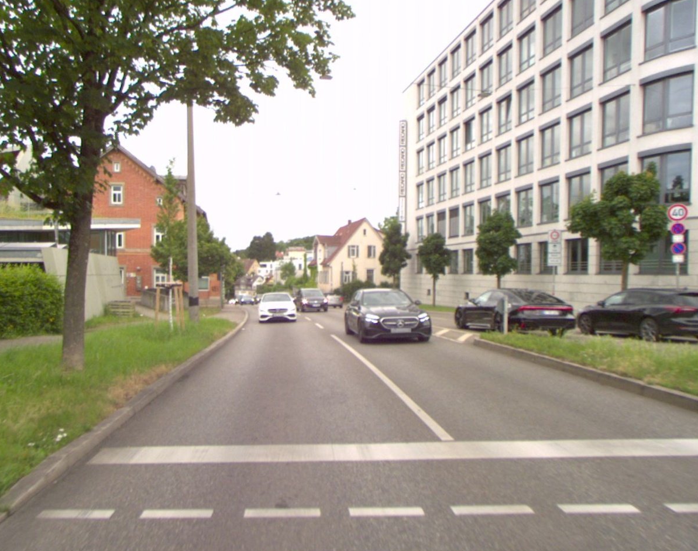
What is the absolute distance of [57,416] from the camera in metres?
5.86

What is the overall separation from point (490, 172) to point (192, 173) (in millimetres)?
28487

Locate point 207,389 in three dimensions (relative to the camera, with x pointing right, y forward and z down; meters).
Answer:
(-2.35, 8.41, 1.87)

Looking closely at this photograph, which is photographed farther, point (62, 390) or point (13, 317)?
point (13, 317)

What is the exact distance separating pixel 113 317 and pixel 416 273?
3691 cm

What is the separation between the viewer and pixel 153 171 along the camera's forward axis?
40.6m

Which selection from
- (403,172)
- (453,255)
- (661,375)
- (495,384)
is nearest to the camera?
(661,375)

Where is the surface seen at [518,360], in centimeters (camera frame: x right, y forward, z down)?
(326, 1092, 170)

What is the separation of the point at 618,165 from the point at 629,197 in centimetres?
546

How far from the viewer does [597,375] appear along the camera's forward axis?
8656mm

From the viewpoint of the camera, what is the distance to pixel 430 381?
9.18 metres

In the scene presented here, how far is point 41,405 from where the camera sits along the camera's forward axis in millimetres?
6445

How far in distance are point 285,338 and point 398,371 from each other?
740 cm

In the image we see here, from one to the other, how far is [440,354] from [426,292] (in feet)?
135

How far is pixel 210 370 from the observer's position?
34.2ft

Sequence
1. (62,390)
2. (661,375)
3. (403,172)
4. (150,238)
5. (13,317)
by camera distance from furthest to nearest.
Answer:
1. (403,172)
2. (150,238)
3. (13,317)
4. (661,375)
5. (62,390)

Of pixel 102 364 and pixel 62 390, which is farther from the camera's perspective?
pixel 102 364

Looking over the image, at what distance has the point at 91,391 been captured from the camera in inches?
282

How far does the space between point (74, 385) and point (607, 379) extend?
7865 millimetres

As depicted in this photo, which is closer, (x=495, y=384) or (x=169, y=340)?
(x=495, y=384)

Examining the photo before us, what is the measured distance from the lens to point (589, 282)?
99.6ft

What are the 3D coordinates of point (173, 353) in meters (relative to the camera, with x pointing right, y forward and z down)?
(-3.76, 10.86, 1.64)

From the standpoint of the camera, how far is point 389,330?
15.0 m
